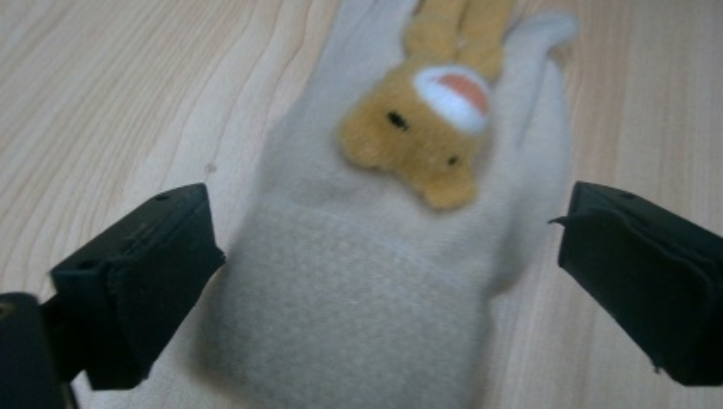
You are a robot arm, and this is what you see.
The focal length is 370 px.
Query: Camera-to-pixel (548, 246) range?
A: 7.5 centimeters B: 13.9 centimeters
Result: B
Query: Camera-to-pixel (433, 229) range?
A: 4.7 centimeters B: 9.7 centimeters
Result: B
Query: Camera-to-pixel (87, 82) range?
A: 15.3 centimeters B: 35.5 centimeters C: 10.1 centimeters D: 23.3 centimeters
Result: A
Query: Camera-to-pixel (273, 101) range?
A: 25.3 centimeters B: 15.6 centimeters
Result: B
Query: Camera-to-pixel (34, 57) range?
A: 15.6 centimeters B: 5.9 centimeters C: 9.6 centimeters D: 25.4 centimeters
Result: A
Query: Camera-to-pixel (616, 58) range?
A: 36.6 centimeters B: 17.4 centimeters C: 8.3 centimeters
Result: B
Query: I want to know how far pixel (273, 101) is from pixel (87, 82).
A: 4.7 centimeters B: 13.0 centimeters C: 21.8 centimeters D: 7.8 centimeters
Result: D
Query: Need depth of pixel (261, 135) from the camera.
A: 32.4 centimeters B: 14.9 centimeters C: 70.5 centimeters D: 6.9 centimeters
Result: B
